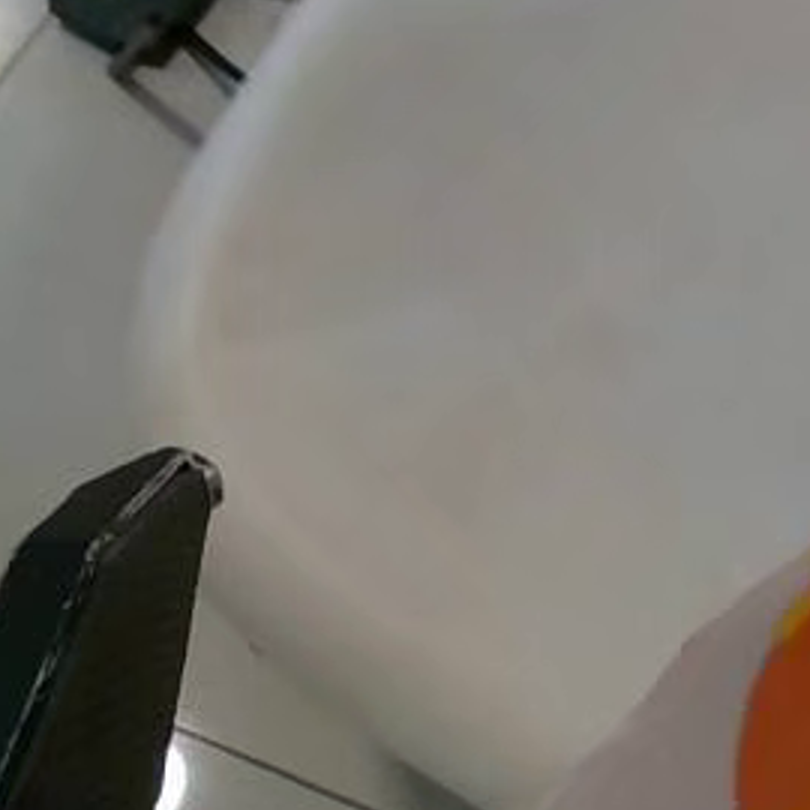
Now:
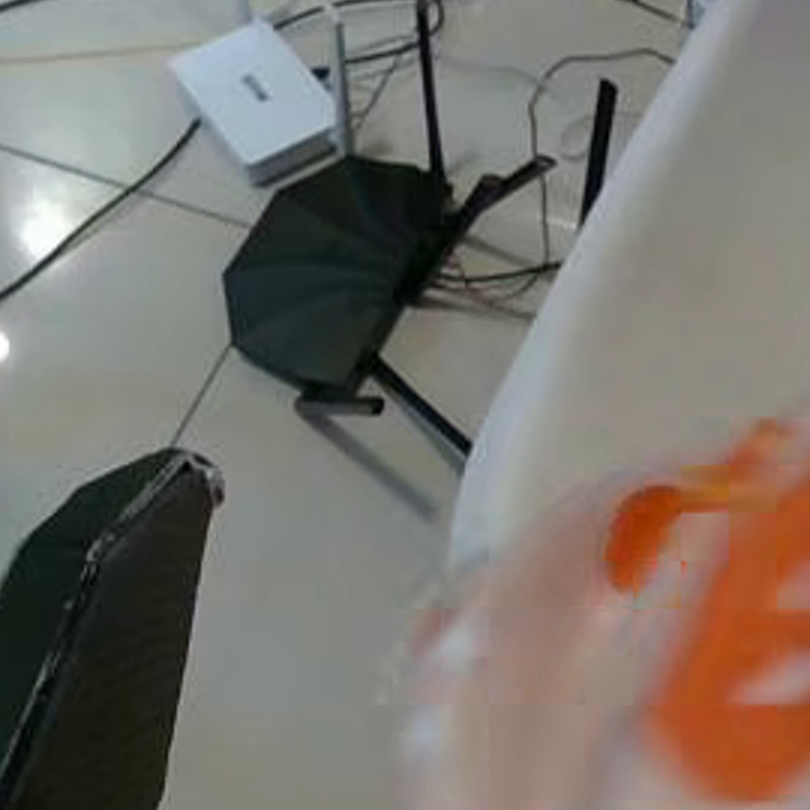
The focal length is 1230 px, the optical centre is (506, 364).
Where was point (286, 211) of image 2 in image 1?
out of view
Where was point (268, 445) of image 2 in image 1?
[77, 104]
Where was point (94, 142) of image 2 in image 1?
out of view
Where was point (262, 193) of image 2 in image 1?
out of view
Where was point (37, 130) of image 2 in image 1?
out of view
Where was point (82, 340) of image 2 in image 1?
out of view
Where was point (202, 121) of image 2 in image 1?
out of view
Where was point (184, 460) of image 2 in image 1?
on the gripper
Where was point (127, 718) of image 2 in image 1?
on the gripper
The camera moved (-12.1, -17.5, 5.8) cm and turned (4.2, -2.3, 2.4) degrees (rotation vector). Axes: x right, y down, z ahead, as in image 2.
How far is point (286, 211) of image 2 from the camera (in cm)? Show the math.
In image 1: out of view, so can't triangulate
Depth by eye ≈ 97.5 cm
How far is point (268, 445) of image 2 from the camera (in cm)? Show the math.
In image 1: (77, 104)
Lens distortion: small
With the camera's turn undone = (77, 104) rotated by (-4.2, 2.3, -2.4) degrees = (128, 216)
Parallax in y = 216 − 445 = -229 px
Pixels from centre = 216 − 364 = -148 px
Depth = (focal length × move down − pixels from centre × move ahead) ÷ parallax = (1230 × (-17.5) − (-148) × 5.8) ÷ (-229) = (-21525 − (-858.4)) ÷ (-229) = -20666.6 ÷ (-229) = 90.2 cm
